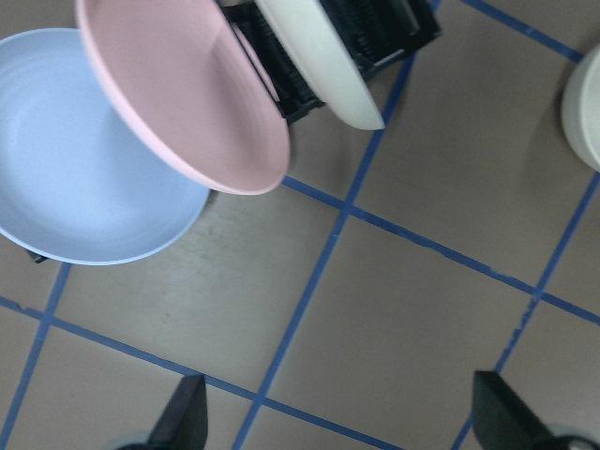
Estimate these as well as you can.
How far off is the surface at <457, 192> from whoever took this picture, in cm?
46.7 centimetres

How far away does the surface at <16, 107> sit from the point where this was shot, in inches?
15.2 inches

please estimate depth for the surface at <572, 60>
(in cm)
44.3 centimetres

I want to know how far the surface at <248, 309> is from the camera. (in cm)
47.5 centimetres

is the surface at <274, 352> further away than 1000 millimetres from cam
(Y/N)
N

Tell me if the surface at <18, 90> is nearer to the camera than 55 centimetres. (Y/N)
Y

